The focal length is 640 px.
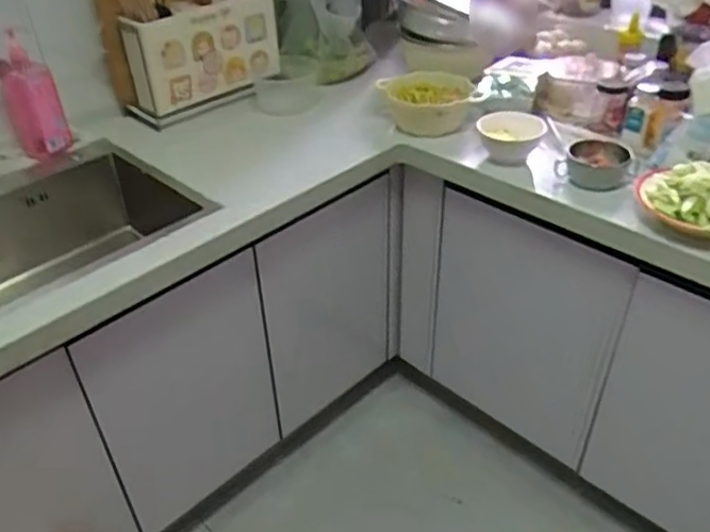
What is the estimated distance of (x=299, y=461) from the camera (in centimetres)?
168.0

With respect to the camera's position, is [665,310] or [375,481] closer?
[665,310]

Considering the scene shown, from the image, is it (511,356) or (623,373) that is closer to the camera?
(623,373)

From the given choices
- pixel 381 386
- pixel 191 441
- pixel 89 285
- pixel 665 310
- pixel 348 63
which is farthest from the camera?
pixel 381 386

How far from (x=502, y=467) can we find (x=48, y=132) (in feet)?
4.287

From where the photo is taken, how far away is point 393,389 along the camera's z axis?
71.13 inches

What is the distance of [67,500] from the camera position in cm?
128.2

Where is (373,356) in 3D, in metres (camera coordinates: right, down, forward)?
(0.049, 0.249, 1.762)

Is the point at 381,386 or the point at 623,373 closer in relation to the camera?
the point at 623,373

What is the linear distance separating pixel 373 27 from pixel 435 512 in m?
1.236

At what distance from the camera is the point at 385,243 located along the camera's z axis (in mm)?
1578

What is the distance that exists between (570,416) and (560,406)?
0.097 ft

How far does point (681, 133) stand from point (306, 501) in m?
1.154

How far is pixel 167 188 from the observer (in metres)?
1.305

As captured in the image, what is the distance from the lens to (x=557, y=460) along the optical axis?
5.103ft

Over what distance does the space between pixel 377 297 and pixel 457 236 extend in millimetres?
281

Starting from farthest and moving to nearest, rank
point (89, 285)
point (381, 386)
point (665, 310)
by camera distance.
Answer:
1. point (381, 386)
2. point (665, 310)
3. point (89, 285)

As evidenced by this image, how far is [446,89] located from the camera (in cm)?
139.6

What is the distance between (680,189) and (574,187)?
0.682ft

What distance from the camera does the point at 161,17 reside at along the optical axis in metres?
1.250

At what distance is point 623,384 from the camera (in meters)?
1.402

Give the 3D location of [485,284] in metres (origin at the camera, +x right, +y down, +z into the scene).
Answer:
(0.310, 0.044, 1.544)

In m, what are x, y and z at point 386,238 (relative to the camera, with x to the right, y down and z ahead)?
(0.078, -0.067, 1.586)
